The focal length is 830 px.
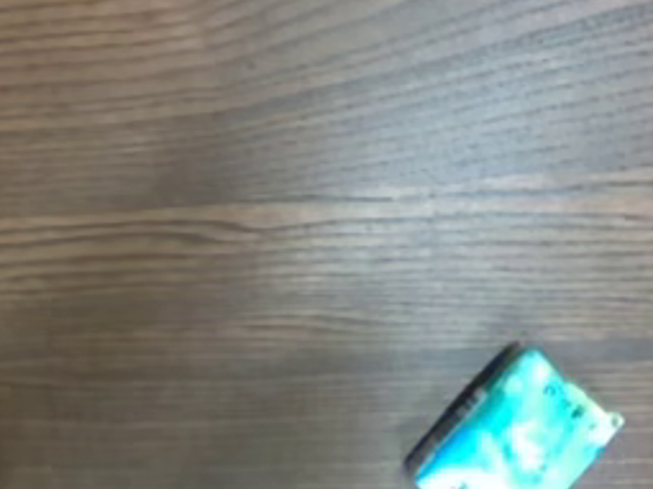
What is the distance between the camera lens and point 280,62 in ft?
1.213

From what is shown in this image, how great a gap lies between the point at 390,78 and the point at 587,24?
84 mm

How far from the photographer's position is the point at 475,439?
34.4 cm

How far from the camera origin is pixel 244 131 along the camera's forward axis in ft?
1.212

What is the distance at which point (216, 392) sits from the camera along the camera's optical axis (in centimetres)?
37.0

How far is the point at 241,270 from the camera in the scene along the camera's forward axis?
370 millimetres

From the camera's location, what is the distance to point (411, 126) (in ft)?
1.217

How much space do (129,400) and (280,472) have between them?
76 millimetres

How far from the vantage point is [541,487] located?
0.344 m

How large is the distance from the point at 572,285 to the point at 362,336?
92 millimetres

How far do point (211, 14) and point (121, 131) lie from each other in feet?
0.212

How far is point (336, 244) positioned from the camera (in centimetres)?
37.0

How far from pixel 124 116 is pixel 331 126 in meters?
0.092

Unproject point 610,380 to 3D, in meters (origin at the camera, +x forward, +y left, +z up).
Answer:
(0.373, -0.121, -0.059)

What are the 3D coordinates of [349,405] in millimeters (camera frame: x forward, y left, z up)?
(371, -9, -72)

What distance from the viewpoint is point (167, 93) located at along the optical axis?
36.9cm

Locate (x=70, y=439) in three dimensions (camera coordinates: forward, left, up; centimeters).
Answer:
(36.8, 11.8, -9.0)

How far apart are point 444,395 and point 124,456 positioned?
0.147 meters
